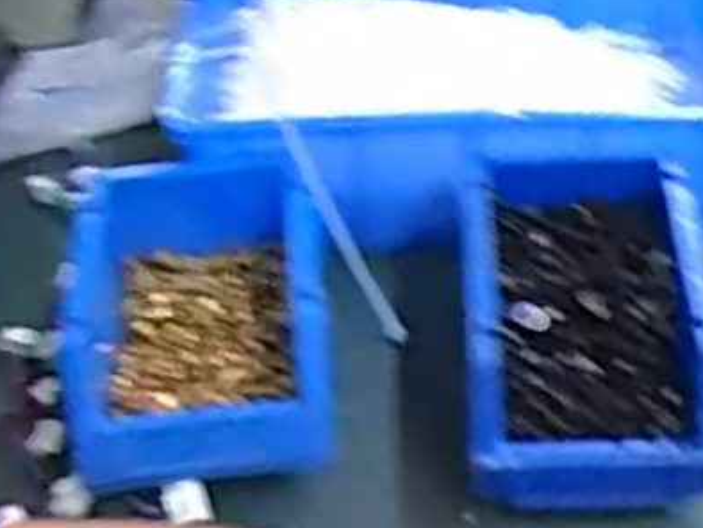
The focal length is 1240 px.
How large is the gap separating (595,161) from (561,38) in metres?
0.167

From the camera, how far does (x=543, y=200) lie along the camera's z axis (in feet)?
1.937

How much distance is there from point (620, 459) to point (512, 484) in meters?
0.044

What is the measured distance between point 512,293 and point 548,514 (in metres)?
0.099

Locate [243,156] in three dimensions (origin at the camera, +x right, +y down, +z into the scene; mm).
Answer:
(-52, -52, 604)

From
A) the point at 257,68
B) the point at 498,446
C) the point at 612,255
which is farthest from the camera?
the point at 257,68

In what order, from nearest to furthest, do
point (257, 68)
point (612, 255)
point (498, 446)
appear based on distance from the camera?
1. point (498, 446)
2. point (612, 255)
3. point (257, 68)

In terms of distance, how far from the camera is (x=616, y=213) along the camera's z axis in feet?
1.863

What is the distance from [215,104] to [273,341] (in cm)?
17.5

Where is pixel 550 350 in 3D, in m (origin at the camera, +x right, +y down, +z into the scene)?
(0.085, 0.037, 0.527)

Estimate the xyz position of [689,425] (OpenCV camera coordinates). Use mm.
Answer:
(134, 64, 484)

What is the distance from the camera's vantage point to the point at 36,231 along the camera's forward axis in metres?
0.683

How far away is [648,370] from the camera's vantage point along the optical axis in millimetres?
509

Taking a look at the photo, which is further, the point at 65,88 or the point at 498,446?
the point at 65,88

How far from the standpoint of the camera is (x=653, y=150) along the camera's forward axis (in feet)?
1.909

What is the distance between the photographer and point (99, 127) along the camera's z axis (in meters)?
0.730

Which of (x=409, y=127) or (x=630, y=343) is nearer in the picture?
(x=630, y=343)

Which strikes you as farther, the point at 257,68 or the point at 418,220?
the point at 257,68

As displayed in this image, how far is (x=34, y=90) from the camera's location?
29.33 inches

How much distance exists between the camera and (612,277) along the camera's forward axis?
0.535 metres

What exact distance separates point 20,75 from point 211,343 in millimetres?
273

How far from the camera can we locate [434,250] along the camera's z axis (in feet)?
2.052

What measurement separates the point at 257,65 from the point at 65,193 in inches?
5.20
